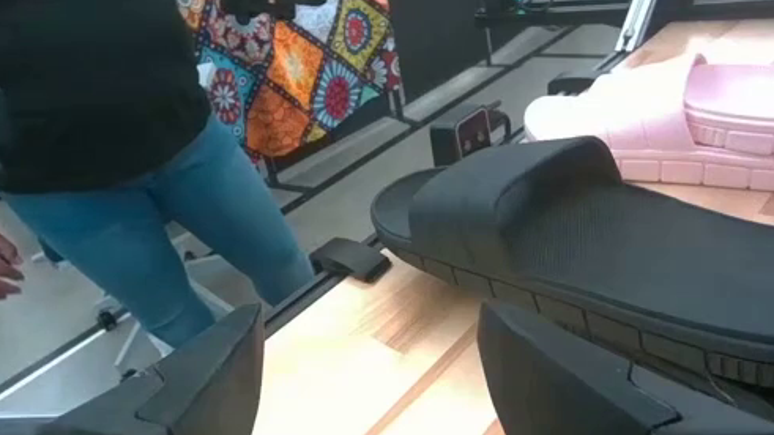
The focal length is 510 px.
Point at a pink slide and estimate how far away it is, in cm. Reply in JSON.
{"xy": [699, 123], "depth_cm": 34.6}
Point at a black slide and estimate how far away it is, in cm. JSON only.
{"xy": [689, 286], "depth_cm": 20.7}
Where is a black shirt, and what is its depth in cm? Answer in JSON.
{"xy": [48, 21], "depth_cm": 61.9}
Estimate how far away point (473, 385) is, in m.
0.259
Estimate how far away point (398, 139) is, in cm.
264.4
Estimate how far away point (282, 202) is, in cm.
236.5
